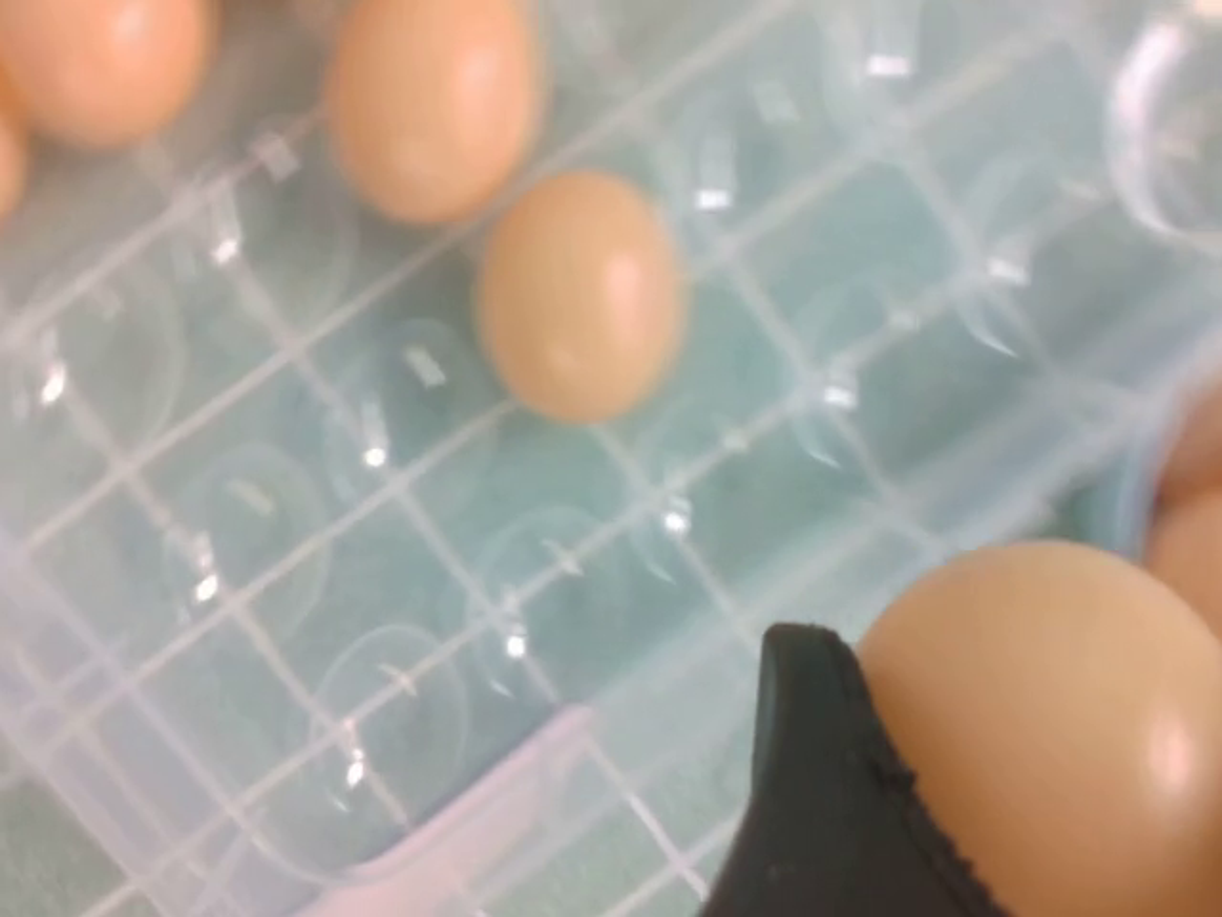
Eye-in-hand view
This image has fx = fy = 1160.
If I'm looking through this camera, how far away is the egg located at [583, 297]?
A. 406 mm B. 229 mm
B
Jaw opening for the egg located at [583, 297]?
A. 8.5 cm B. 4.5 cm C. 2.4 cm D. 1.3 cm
B
